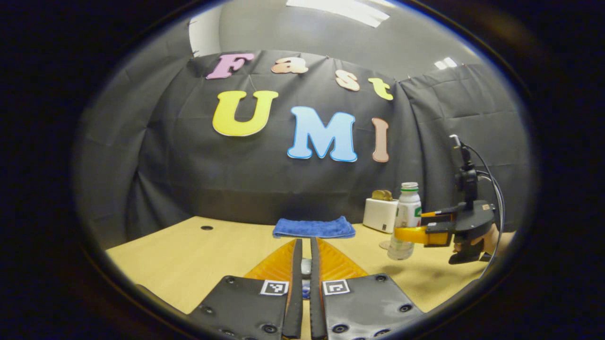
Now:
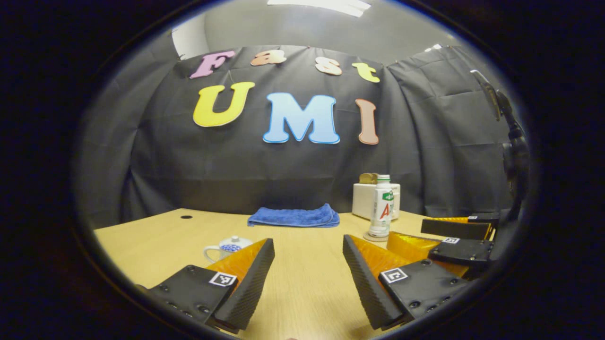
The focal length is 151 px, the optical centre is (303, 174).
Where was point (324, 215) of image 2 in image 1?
[343, 227]
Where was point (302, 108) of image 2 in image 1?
[325, 125]
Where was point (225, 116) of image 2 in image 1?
[248, 127]
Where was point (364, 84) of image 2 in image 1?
[379, 101]
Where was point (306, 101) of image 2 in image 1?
[328, 117]
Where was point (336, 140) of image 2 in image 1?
[354, 158]
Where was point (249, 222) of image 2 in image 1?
[275, 234]
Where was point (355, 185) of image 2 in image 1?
[368, 200]
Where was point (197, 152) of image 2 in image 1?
[217, 161]
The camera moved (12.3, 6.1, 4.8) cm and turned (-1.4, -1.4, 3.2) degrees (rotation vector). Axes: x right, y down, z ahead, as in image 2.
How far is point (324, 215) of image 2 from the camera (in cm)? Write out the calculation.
Same point in image 1: (343, 227)
Lens distortion: too large to triangulate
Depth ≈ 60.4 cm
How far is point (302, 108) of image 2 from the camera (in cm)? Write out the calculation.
Same point in image 1: (325, 125)
Lens distortion: too large to triangulate
Depth ≈ 73.5 cm
